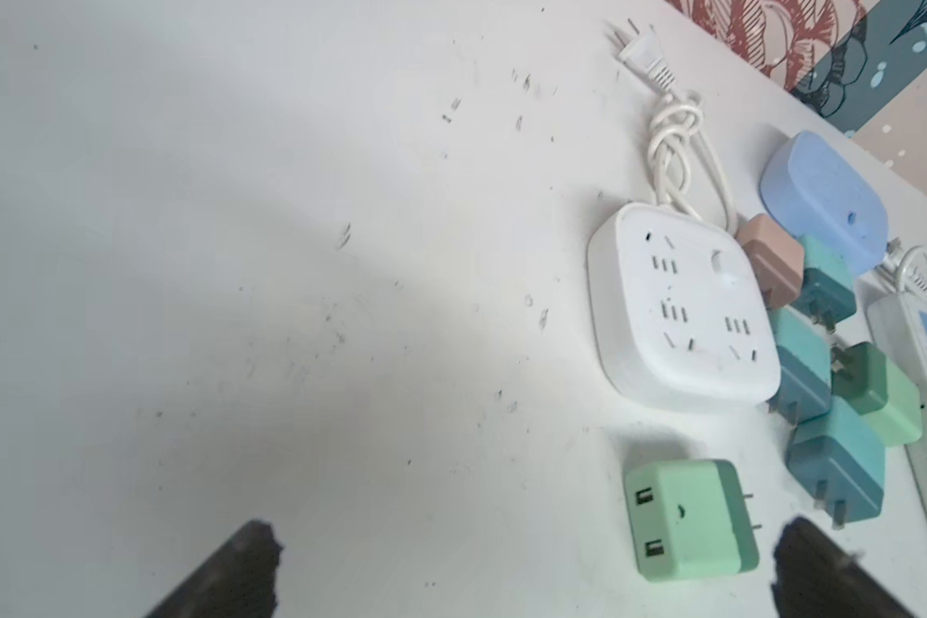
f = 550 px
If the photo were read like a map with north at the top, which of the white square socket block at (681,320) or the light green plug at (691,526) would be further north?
the white square socket block
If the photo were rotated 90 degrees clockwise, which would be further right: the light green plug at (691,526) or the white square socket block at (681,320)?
the white square socket block
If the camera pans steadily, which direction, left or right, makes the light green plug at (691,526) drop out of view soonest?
left
